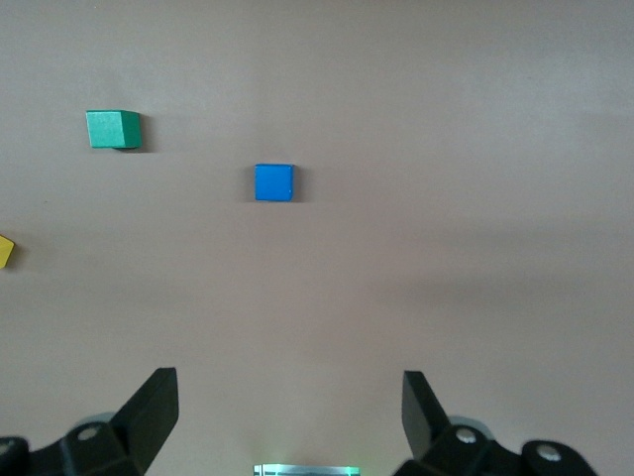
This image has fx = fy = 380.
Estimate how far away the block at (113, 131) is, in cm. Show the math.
Physical size ~ 4.8 cm
Edge pixels: (113, 110), (113, 147)
Size in pixels = 147 - 110 = 37 px
Depth = focal length * physical size / size in pixels = 380 * 4.8 / 37 = 49.3 cm
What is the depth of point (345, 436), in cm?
68.1
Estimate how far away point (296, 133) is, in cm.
56.0
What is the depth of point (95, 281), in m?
0.620
